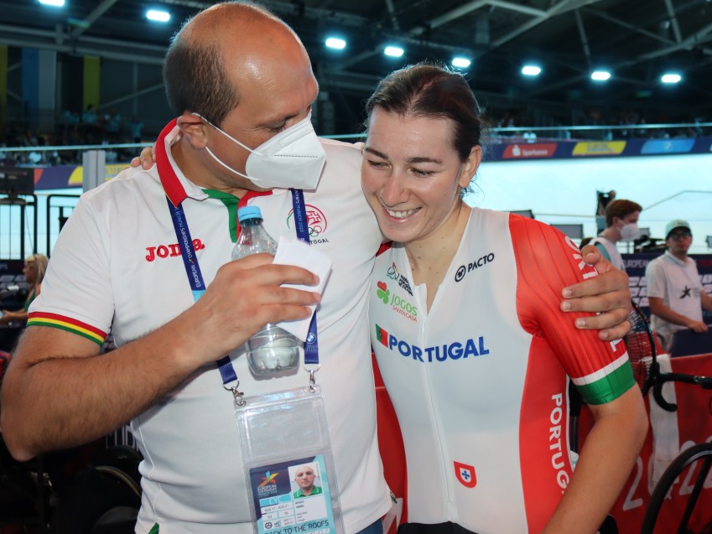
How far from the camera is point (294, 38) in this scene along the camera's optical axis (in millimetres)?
1726

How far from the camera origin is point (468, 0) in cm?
2208

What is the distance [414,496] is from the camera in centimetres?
188

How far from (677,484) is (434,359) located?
2416 millimetres

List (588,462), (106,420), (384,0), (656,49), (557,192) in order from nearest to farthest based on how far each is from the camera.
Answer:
(106,420) < (588,462) < (557,192) < (384,0) < (656,49)

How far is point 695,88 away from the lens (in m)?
31.9

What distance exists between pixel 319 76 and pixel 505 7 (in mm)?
6711

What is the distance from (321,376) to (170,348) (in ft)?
1.43

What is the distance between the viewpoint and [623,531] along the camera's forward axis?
3.56 metres

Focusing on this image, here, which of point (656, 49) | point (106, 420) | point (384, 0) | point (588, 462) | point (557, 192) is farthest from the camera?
point (656, 49)

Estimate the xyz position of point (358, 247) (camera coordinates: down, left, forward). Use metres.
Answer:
(-0.05, -0.01, 1.77)

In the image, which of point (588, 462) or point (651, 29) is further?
point (651, 29)

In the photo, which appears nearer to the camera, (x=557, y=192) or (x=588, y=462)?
(x=588, y=462)

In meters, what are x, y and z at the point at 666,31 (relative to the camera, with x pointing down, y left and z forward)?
(-9.01, -11.86, 25.97)

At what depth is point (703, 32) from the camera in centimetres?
2493

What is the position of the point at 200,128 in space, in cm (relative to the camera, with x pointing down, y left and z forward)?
(-35, 40, 173)

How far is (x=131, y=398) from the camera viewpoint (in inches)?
50.3

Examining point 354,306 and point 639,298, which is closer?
point 354,306

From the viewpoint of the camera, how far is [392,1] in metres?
22.0

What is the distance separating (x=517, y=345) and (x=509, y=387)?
0.36 ft

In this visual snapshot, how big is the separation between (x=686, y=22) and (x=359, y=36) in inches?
508

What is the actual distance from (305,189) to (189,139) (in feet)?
1.07

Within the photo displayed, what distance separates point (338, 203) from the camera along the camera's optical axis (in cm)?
179
